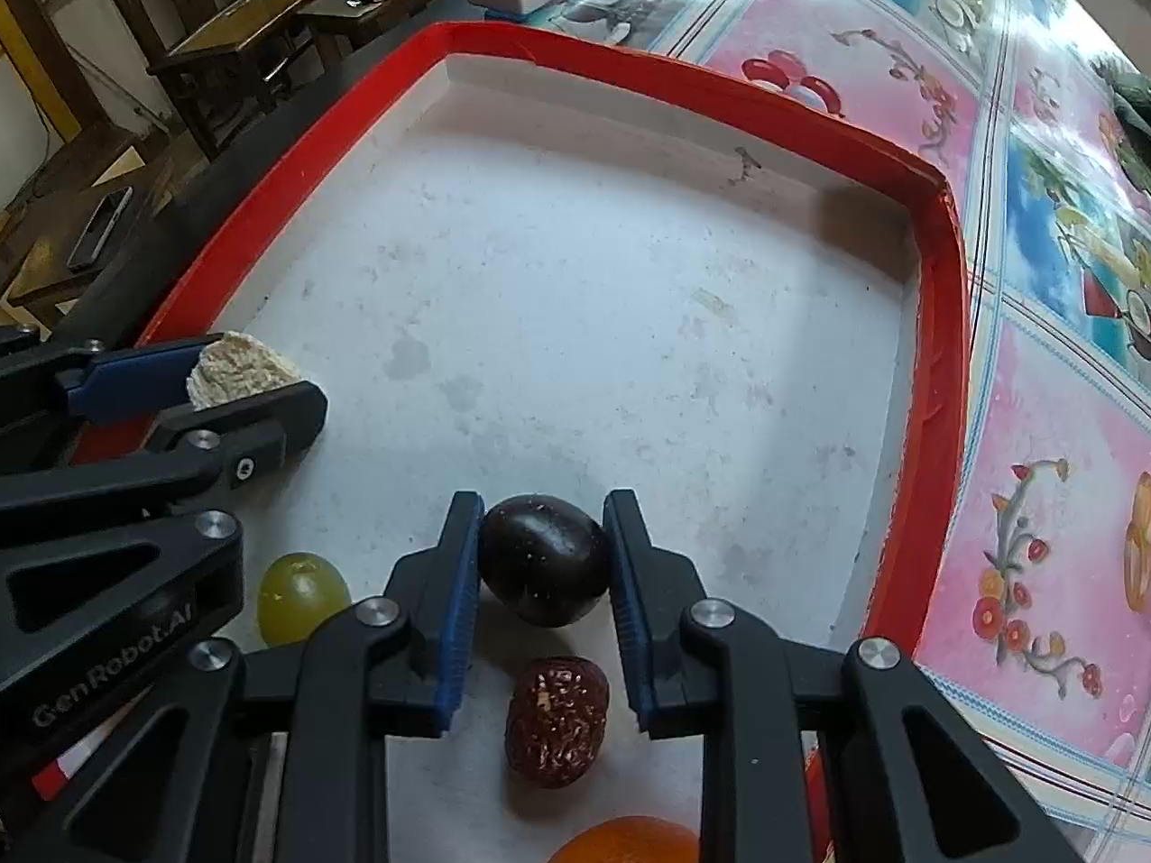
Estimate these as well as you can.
Which way do you tap the dark round fruit seen at <544, 559>, left or right in this view, to open the gap between it and the cake? -> right
Which of the cake or the dark round fruit seen at <544, 559> sits with a smaller gap to the image's upper border? -> the cake
Which direction, right or left as seen by the camera, moves the red date horizontally farther from the green grape seen at <300, 598>? -> right
Suppose the wrist-camera picture is spun 180 degrees. Of the cake or the red date, which ends up closer to the image's top? -> the red date
In a top-to-bottom list of what's in the photo, would the red date be placed ahead of the dark round fruit seen at <544, 559>? -> no
